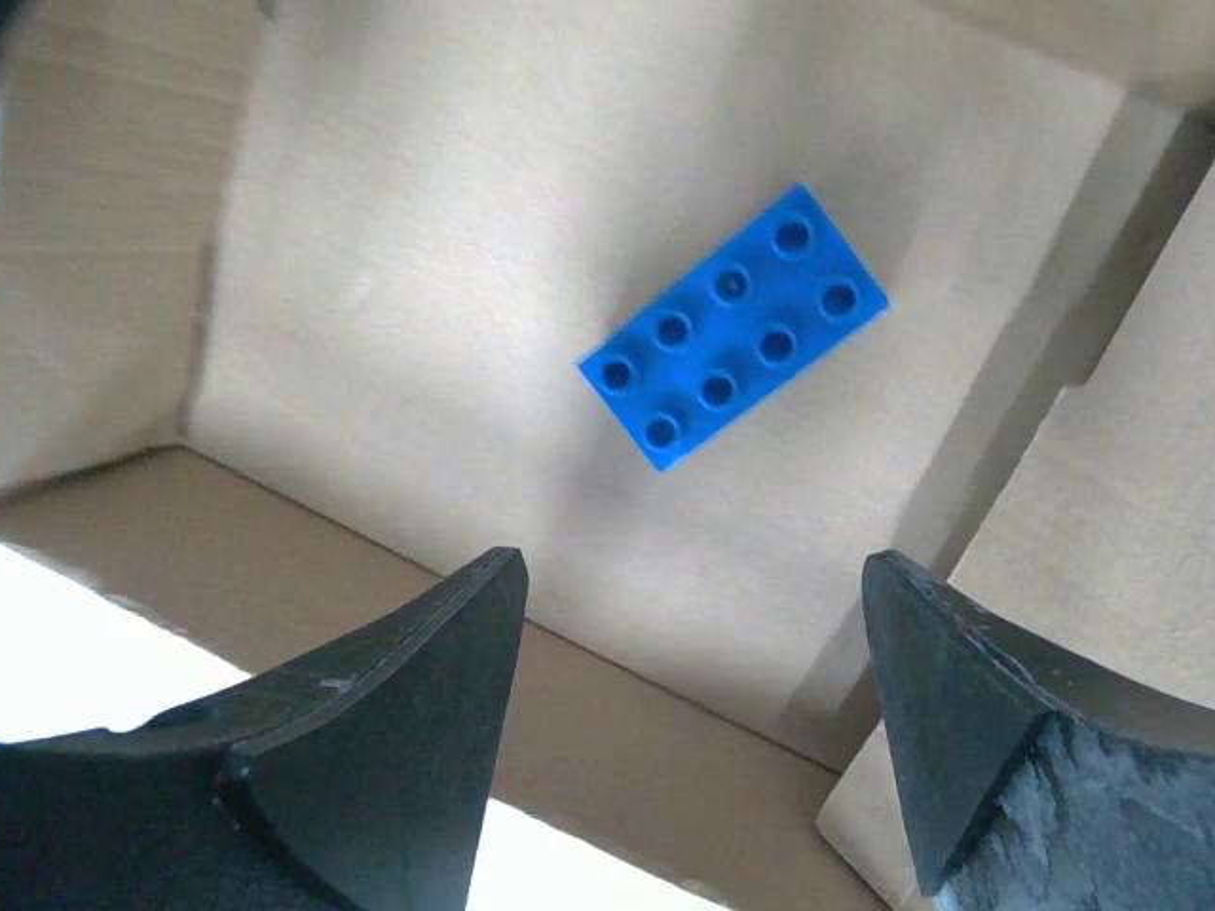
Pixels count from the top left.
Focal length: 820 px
Can I get the width of the small blue brick located at (781, 293)?
A: 3.0cm
B: 6.3cm
C: 12.8cm
D: 26.4cm

A

Longest side of the small blue brick located at (781, 293) — how long?
A: 6.1cm
B: 3.5cm

A

what's the real distance the box located at (344, 204) to the small blue brick located at (781, 293)
A: 11.9cm
B: 5.5cm

A

From the camera, how far is the box located at (344, 204)?
A: 21.1cm
B: 10.0cm
C: 14.5cm

A

How far off is the small blue brick located at (781, 293) from whoever took this picture?
A: 9.2cm
B: 17.3cm
C: 32.6cm
D: 61.5cm

B

